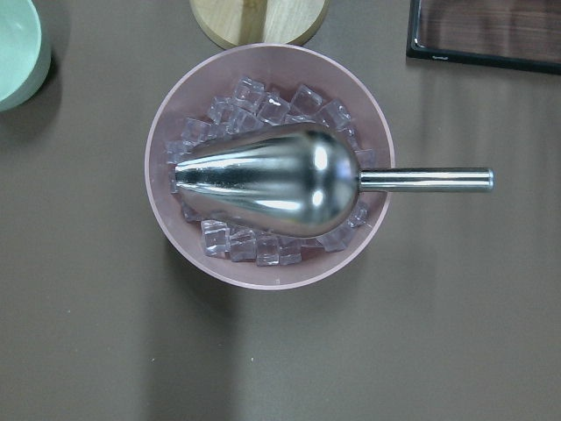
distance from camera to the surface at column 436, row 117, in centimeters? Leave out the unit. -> 42.7
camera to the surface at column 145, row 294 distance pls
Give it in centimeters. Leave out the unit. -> 40.7
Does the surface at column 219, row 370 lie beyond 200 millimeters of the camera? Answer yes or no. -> Yes.
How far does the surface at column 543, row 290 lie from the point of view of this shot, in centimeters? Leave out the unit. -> 41.3
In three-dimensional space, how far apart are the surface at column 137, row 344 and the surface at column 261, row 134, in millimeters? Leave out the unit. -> 244
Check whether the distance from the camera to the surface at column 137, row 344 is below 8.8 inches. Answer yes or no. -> No.
